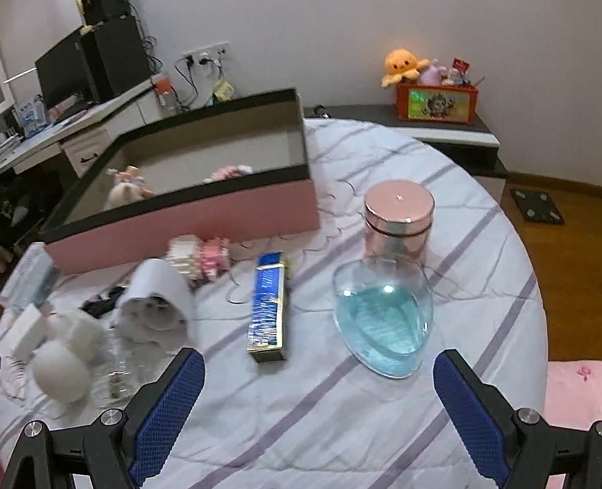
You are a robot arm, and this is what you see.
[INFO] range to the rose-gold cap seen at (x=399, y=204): 7.3 inches.
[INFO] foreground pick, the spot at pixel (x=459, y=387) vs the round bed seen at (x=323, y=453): The spot at pixel (x=459, y=387).
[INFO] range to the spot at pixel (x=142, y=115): 47.3 inches.
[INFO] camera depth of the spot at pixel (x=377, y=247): 7.8 inches.
